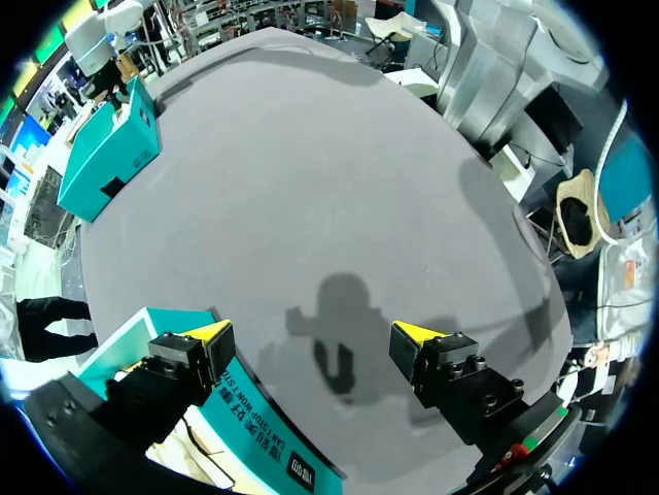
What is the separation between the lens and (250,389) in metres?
0.237

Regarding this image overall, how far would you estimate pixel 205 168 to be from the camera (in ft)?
1.175

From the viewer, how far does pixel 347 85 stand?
0.423 meters

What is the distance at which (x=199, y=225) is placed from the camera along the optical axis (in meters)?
0.326

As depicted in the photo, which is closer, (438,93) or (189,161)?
(189,161)

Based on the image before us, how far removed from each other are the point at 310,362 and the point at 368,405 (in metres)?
0.111

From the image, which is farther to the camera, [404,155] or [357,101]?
[357,101]

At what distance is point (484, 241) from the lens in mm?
313

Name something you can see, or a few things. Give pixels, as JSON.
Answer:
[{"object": "box wall", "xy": [256, 433]}]

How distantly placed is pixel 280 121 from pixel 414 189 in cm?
29.3

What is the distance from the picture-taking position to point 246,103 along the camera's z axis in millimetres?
409

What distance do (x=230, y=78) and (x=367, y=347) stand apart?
2.403 feet

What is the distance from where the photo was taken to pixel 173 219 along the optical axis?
33.1cm

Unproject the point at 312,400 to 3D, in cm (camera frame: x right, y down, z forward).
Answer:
(-1.4, 21.7, 25.3)

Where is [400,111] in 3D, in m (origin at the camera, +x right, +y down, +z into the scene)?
(0.173, -0.300, 0.395)

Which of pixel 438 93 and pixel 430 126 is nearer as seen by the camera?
pixel 430 126

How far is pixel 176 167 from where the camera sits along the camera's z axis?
1.192 feet

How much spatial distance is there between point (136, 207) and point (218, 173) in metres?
0.220
